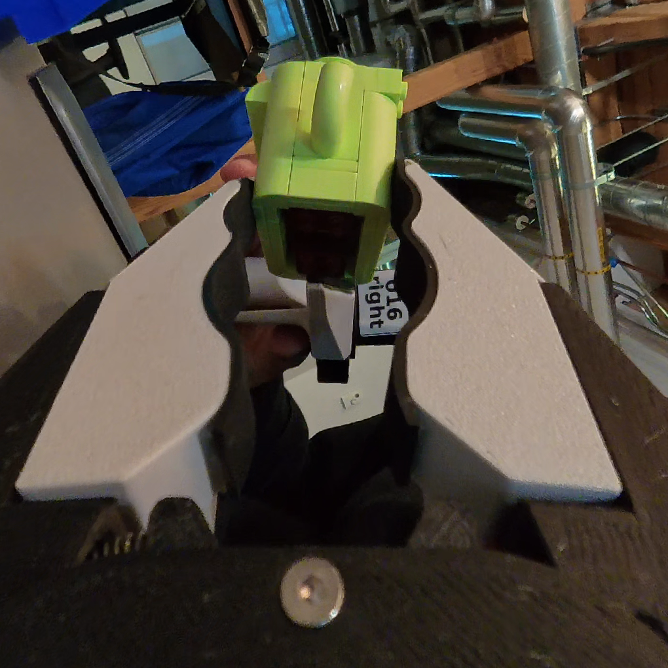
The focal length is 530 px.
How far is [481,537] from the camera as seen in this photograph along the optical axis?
7.3 cm

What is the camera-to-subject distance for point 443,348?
3.32 inches

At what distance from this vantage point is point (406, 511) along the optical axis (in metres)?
0.320

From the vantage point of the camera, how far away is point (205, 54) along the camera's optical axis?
7.538 feet

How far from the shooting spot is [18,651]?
2.05 inches

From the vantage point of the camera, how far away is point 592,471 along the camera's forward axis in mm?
70

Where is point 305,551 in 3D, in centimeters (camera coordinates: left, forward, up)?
(0.3, 5.9, -2.1)

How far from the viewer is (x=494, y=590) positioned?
0.057m

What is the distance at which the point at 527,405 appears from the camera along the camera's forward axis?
7.7cm

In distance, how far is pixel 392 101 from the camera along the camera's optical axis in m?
0.130
